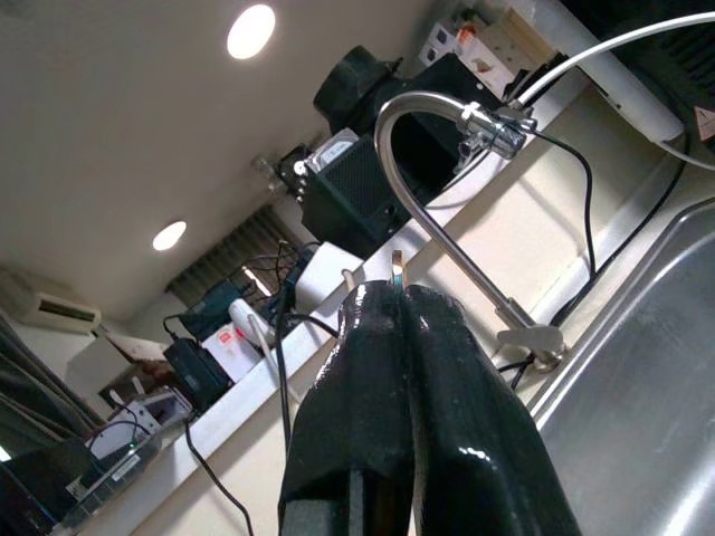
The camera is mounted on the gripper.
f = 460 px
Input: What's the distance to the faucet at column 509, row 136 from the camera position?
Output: 35.0 centimetres.
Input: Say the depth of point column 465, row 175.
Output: Somewhere near 58.9 centimetres.
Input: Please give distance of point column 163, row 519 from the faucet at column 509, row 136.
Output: 51.8 centimetres
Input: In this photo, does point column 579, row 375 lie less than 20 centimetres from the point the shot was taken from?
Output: No.
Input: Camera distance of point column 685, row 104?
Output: That's 52.6 centimetres.
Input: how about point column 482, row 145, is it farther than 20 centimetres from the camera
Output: Yes.
